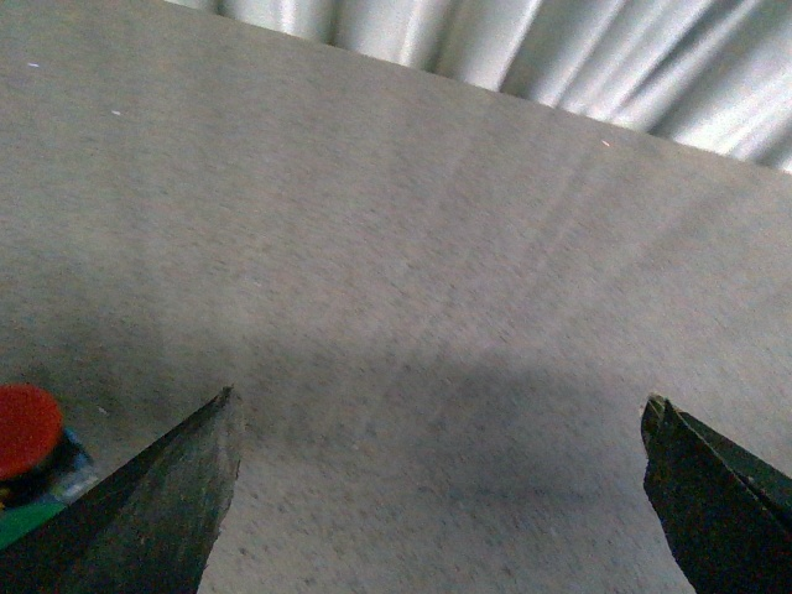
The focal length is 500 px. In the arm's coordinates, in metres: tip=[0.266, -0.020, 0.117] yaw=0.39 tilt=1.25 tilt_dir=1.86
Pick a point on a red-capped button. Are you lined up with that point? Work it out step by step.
Red-capped button: at (25, 427)
Going straight down, the gripper lands at: (298, 585)
Offset right in the image ≈ -0.100 m
Offset up in the image ≈ 0.017 m
Image right, in the arm's axes = (cos(yaw), sin(yaw)) = (cos(0.39), sin(0.39)) = (0.925, 0.380)
Image up, in the arm's axes = (-sin(yaw), cos(yaw)) = (-0.380, 0.925)
Move = offset right · image right + offset up · image up = -0.100 · (0.925, 0.380) + 0.017 · (-0.380, 0.925) = (-0.099, -0.022) m
Target = tip + move = (0.266, -0.020) + (-0.099, -0.022) = (0.167, -0.042) m
Length of the move = √((-0.099)² + (-0.022)²) = 0.101 m
Lined up (within 0.02 m)? 0.101 ≥ 0.02, so no
